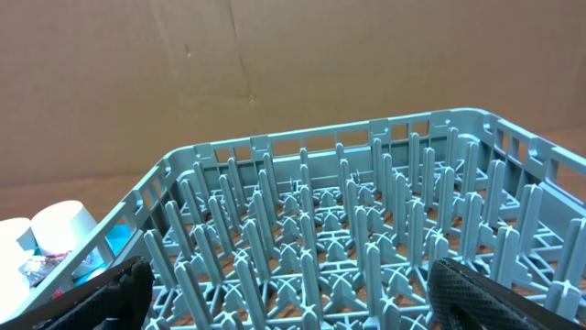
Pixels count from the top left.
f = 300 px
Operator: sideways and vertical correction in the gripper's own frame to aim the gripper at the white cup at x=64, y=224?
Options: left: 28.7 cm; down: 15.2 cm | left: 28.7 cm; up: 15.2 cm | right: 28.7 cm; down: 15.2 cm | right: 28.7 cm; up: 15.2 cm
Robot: left: 28.7 cm; down: 15.2 cm
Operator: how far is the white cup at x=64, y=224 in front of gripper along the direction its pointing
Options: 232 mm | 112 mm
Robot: 232 mm
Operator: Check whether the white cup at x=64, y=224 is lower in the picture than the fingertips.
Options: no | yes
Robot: no
